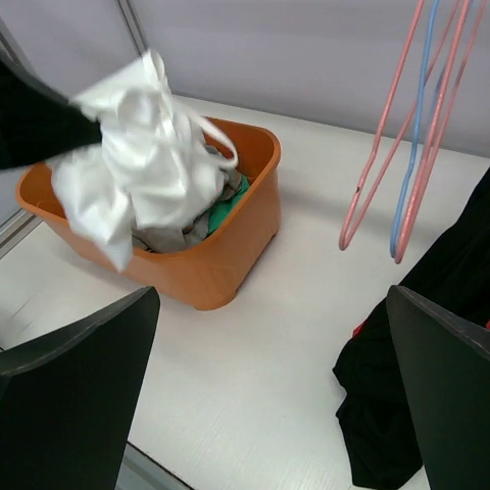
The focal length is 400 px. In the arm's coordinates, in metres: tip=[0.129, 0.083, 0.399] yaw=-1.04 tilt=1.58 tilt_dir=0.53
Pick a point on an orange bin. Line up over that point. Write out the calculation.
Orange bin: pixel (202, 276)
Going straight down, the gripper lands at: (322, 487)
Offset right in the image ≈ -0.136 m
Offset up in the image ≈ 0.229 m
Image right, in the arm's axes = (cos(yaw), sin(yaw)) = (cos(-1.04), sin(-1.04)) = (0.506, -0.862)
Image up, in the arm's axes = (-sin(yaw), cos(yaw)) = (0.862, 0.506)
Move = offset right × image right + offset up × image up = -0.136 × (0.506, -0.862) + 0.229 × (0.862, 0.506) = (0.129, 0.233) m
New position = tip + move = (0.129, 0.083) + (0.129, 0.233) = (0.258, 0.316) m
Length of the move = √(0.129² + 0.233²) = 0.266 m
Already lined up (within 0.02 m)? 0.266 ≥ 0.02, so no
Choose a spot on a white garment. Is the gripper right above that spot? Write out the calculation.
White garment: pixel (152, 176)
Going straight down, the gripper lands at: (322, 487)
Offset right in the image ≈ -0.104 m
Offset up in the image ≈ 0.160 m
Image right, in the arm's axes = (cos(yaw), sin(yaw)) = (cos(-1.04), sin(-1.04)) = (0.506, -0.862)
Image up, in the arm's axes = (-sin(yaw), cos(yaw)) = (0.862, 0.506)
Move = offset right × image right + offset up × image up = -0.104 × (0.506, -0.862) + 0.160 × (0.862, 0.506) = (0.085, 0.171) m
New position = tip + move = (0.129, 0.083) + (0.085, 0.171) = (0.214, 0.254) m
Length of the move = √(0.085² + 0.171²) = 0.191 m
Lined up (within 0.02 m)? 0.191 ≥ 0.02, so no
